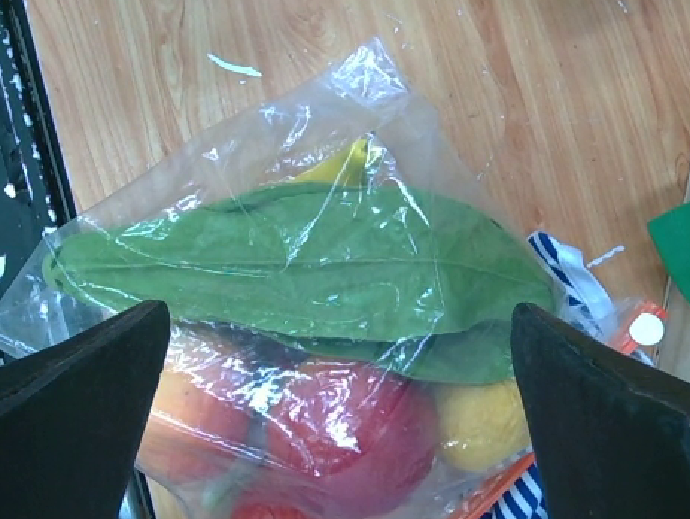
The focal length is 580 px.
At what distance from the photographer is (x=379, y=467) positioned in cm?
23.9

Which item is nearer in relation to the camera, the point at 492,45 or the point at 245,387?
the point at 245,387

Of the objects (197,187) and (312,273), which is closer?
(312,273)

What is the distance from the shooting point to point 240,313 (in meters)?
0.247

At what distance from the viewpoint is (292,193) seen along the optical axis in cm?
24.9

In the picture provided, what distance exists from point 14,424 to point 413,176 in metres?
0.189

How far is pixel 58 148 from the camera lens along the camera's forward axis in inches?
13.42

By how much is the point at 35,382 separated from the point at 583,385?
3.62 inches

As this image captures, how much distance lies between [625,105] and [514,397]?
0.664 ft

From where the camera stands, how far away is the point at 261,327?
0.247m

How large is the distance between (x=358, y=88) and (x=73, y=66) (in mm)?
186

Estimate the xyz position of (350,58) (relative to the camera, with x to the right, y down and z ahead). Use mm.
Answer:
(3, -95, 271)

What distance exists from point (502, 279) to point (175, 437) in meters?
0.156

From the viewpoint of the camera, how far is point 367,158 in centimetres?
24.6

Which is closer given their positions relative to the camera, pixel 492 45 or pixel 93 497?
pixel 93 497

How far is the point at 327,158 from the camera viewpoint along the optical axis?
252mm

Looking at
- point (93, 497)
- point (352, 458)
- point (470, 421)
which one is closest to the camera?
point (93, 497)

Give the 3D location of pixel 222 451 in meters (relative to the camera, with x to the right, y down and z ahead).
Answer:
(-0.051, 0.081, 0.248)

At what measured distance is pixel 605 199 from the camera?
345mm

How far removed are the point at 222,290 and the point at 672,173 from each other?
28.0 cm

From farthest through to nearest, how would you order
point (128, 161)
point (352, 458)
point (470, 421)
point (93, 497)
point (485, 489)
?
point (128, 161)
point (485, 489)
point (470, 421)
point (352, 458)
point (93, 497)

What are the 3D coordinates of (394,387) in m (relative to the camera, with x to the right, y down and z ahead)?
(0.021, 0.054, 0.246)

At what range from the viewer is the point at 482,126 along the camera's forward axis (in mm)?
345
